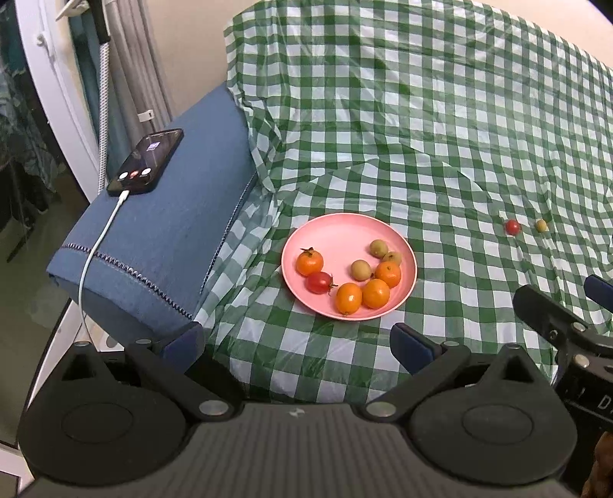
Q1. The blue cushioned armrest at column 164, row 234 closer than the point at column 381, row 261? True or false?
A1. true

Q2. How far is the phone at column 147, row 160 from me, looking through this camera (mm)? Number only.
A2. 351

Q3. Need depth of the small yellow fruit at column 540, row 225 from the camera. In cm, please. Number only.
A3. 44

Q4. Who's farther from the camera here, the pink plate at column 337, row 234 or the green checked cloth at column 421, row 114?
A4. green checked cloth

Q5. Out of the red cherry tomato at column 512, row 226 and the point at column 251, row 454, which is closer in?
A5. point at column 251, row 454

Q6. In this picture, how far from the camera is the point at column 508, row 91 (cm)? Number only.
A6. 50

